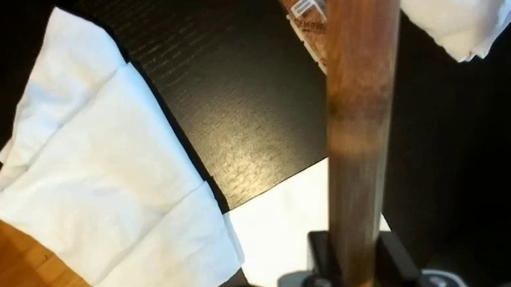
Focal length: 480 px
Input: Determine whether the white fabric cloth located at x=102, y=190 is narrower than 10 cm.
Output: No
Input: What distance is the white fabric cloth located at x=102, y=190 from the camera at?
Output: 52.6 cm, roughly.
